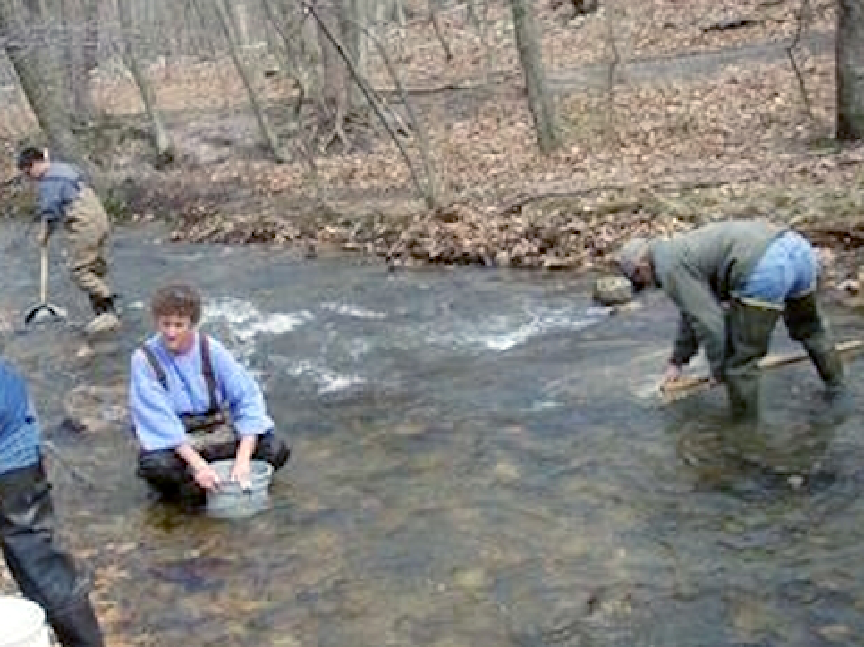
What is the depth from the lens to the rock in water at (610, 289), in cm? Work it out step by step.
Edge pixels: (591, 291), (634, 291)
Actual span across the line of sight ≈ 35.7 cm
Apparent span = 634 - 591 = 43 px
Focal length ≈ 1250 px
Distance = focal length · actual span / apparent span = 1250 · 35.7 / 43 = 1037.8 cm
